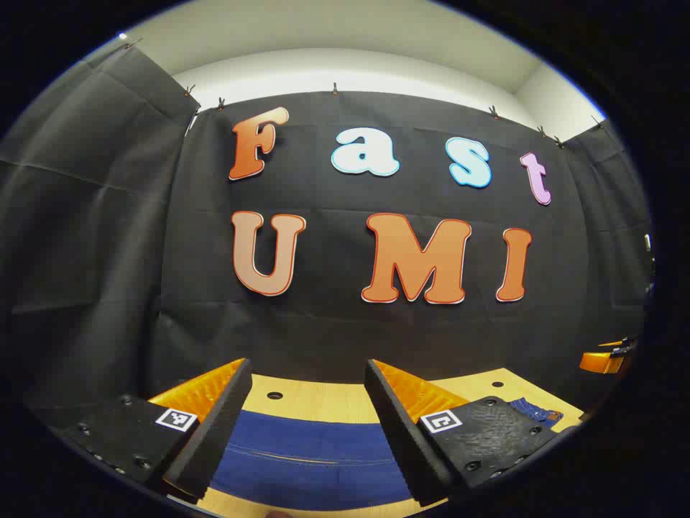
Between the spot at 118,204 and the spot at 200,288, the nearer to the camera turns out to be the spot at 118,204.
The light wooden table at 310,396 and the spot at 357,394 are 178 mm apart.
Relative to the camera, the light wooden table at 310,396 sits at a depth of 704 mm.
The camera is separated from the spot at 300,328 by 844 mm.
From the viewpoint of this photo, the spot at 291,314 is 841 mm away.
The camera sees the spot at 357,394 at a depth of 736 mm.
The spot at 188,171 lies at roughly 799 mm from the camera.
